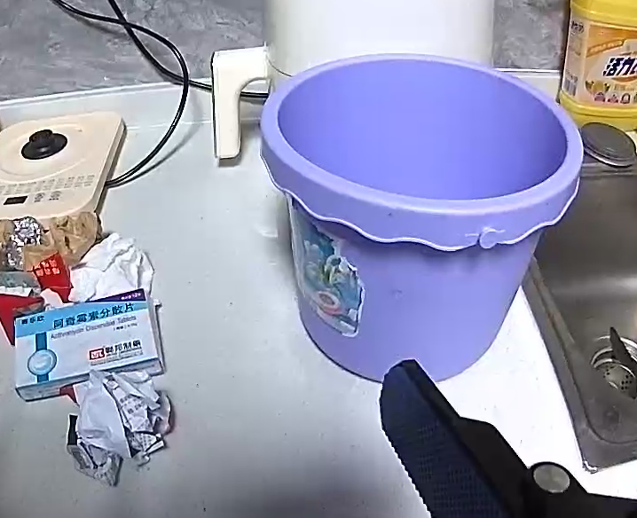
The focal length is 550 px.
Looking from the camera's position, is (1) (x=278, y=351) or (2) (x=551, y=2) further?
(2) (x=551, y=2)

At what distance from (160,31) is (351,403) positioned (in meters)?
0.481

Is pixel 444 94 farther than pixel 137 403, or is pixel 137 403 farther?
pixel 444 94

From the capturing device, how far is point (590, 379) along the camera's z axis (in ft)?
1.193

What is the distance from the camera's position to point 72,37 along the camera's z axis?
1.903 ft

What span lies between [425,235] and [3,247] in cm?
36.4

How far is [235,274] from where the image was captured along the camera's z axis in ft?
1.494

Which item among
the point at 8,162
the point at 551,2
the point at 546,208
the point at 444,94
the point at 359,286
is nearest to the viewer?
the point at 546,208

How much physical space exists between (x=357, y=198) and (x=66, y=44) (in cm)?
52.0

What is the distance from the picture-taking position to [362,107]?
0.396 metres

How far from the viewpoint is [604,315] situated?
430 mm

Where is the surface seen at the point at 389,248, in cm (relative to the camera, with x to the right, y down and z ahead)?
(3.6, -0.5, 27.5)

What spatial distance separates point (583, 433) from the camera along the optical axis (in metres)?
0.330

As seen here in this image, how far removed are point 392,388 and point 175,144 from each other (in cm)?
56.3

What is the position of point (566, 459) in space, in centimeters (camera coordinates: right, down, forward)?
(17.1, 13.1, 31.8)

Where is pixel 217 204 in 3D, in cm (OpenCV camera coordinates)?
(-9.9, -5.4, 53.0)

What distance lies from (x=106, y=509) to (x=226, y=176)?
14.55 inches

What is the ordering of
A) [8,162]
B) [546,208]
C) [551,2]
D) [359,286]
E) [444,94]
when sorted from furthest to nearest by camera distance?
1. [551,2]
2. [8,162]
3. [444,94]
4. [359,286]
5. [546,208]

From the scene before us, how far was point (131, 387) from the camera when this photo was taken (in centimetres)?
31.3

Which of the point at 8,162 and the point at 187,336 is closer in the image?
the point at 187,336

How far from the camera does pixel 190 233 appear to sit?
49.4cm

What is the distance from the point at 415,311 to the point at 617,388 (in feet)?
0.638

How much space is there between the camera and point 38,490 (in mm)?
293
